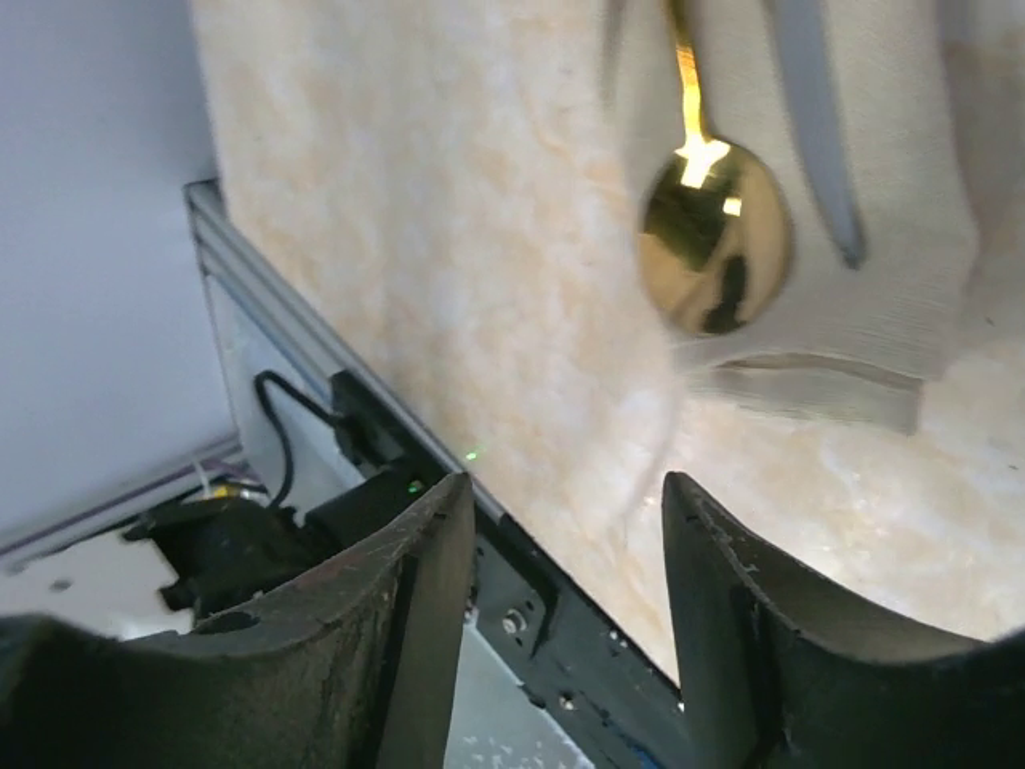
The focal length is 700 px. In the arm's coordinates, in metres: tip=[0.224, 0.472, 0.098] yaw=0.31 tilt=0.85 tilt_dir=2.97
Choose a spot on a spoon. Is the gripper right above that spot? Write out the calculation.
Spoon: pixel (715, 239)
Spot straight below the gripper: (715, 396)
Error right in the image ≈ -0.007 m
Error up in the image ≈ 0.040 m
Image right, in the arm's axes = (cos(yaw), sin(yaw)) = (cos(0.31), sin(0.31)) = (0.952, 0.305)
Image up, in the arm's axes = (-sin(yaw), cos(yaw)) = (-0.305, 0.952)
Move = error right * image right + error up * image up = -0.007 * (0.952, 0.305) + 0.040 * (-0.305, 0.952) = (-0.019, 0.036) m
New position = tip + move = (0.224, 0.472) + (-0.019, 0.036) = (0.205, 0.508) m
Length of the move = sqrt((-0.019)^2 + 0.036^2) = 0.041 m
Lined up (within 0.02 m)? 0.041 >= 0.02, so no
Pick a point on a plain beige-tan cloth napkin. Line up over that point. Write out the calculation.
Plain beige-tan cloth napkin: pixel (838, 353)
Spot straight below the gripper: (715, 396)
Error right in the image ≈ 0.033 m
Error up in the image ≈ 0.027 m
Image right, in the arm's axes = (cos(yaw), sin(yaw)) = (cos(0.31), sin(0.31)) = (0.952, 0.305)
Image up, in the arm's axes = (-sin(yaw), cos(yaw)) = (-0.305, 0.952)
Move = error right * image right + error up * image up = 0.033 * (0.952, 0.305) + 0.027 * (-0.305, 0.952) = (0.023, 0.036) m
New position = tip + move = (0.224, 0.472) + (0.023, 0.036) = (0.247, 0.508) m
Length of the move = sqrt(0.023^2 + 0.036^2) = 0.043 m
Lined up before the move (within 0.02 m)? 0.043 >= 0.02, so no
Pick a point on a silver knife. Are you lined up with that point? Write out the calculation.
Silver knife: pixel (799, 31)
Spot straight below the gripper: (715, 396)
Error right in the image ≈ 0.003 m
Error up in the image ≈ 0.086 m
Image right, in the arm's axes = (cos(yaw), sin(yaw)) = (cos(0.31), sin(0.31)) = (0.952, 0.305)
Image up, in the arm's axes = (-sin(yaw), cos(yaw)) = (-0.305, 0.952)
Move = error right * image right + error up * image up = 0.003 * (0.952, 0.305) + 0.086 * (-0.305, 0.952) = (-0.023, 0.083) m
New position = tip + move = (0.224, 0.472) + (-0.023, 0.083) = (0.201, 0.555) m
Length of the move = sqrt((-0.023)^2 + 0.083^2) = 0.086 m
Lined up (within 0.02 m)? 0.086 >= 0.02, so no
